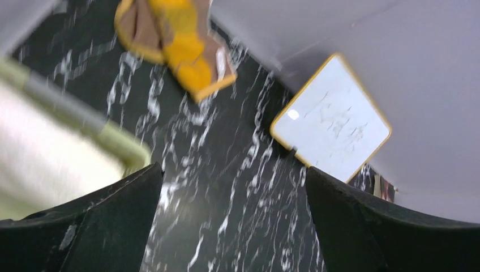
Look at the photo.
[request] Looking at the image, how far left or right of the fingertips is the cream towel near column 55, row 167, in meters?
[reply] Left 0.181 m.
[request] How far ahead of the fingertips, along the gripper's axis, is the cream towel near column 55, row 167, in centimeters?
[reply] Approximately 5.3 cm.
